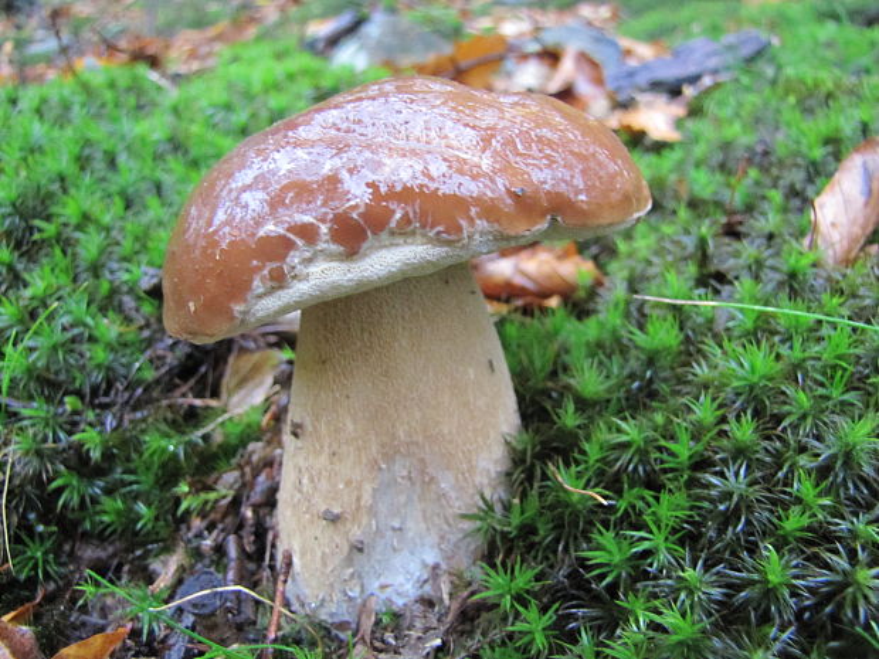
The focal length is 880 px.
Input: The thin stick at column 221, row 590 from the shiny wet cap at column 389, row 200, distance, in centimeters?
Output: 11.6 centimetres
Input: How much more distant than the shiny wet cap at column 389, row 200 is the curled dry leaf at column 848, row 207, in centimeters?
Output: 8.3 centimetres
Input: How far back from the lens is the thin stick at column 221, row 590, in centimeters?
Output: 22.4 centimetres
Input: what is distance of the mushroom stalk base at column 392, row 442 to the camera
(in centimeters)
Output: 21.7 centimetres
